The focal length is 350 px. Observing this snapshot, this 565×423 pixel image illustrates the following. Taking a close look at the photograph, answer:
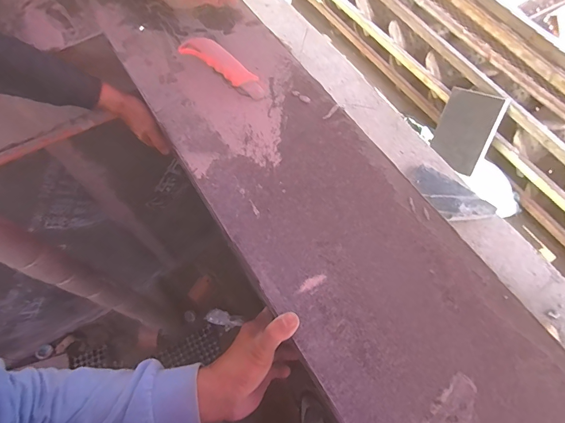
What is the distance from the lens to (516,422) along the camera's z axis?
32.4 cm

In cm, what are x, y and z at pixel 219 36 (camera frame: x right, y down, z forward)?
(-10.0, -27.9, 55.4)

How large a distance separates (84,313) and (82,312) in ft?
0.074

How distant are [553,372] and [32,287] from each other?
1276 mm

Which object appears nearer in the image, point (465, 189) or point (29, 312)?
point (465, 189)

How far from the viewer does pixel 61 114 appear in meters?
0.671

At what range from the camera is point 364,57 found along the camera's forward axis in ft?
7.599

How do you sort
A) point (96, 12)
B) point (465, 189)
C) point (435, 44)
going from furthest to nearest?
1. point (435, 44)
2. point (465, 189)
3. point (96, 12)

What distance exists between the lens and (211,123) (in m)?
0.477

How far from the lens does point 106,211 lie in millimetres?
980

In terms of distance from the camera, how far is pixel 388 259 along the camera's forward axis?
15.48 inches

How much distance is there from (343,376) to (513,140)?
5.636 ft

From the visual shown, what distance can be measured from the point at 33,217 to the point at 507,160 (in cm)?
192.9

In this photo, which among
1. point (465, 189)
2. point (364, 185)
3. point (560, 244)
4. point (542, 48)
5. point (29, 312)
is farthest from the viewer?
point (560, 244)

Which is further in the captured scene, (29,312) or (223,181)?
(29,312)

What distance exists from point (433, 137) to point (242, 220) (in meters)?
1.751

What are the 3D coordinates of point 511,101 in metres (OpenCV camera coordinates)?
(1.020, -0.489, 1.547)

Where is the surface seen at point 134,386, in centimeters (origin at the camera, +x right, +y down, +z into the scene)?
(-14.7, 17.4, 34.5)

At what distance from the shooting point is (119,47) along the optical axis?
1.803 ft

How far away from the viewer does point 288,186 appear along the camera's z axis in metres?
0.433

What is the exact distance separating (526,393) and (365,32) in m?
2.280

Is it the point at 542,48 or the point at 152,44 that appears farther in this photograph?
the point at 542,48

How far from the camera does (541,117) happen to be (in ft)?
5.344
